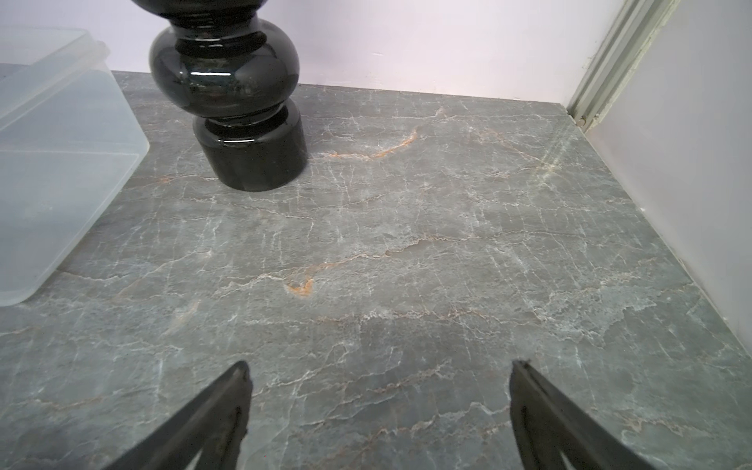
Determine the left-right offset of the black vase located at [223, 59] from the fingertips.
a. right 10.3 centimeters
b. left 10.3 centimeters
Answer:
b. left 10.3 centimeters
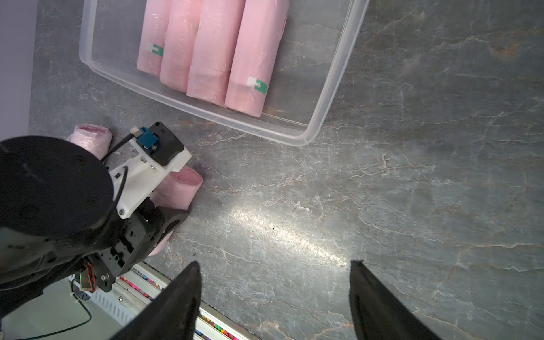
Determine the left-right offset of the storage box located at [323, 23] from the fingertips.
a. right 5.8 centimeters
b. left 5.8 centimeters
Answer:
a. right 5.8 centimeters
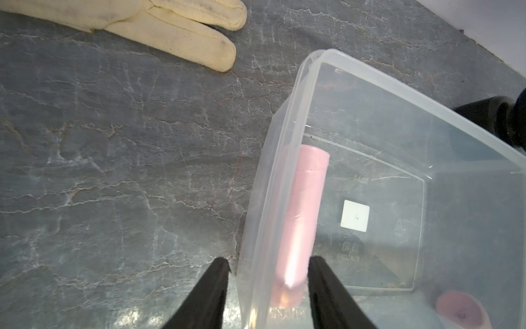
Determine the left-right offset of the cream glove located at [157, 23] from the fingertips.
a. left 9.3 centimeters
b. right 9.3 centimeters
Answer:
a. left 9.3 centimeters
